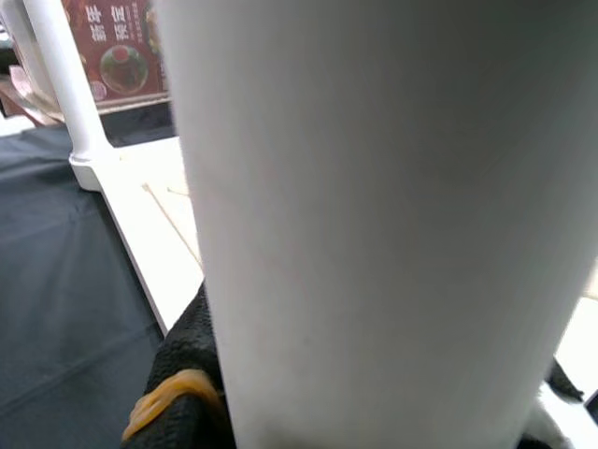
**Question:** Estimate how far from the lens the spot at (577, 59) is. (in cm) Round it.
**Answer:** 4

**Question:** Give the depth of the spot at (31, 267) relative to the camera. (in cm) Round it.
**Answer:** 36

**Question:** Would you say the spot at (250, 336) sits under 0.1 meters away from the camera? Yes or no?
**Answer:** yes

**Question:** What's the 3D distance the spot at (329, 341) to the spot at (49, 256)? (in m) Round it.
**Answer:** 0.41

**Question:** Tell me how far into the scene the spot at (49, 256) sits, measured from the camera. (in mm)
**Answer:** 380

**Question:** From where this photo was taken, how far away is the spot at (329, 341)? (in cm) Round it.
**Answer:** 6

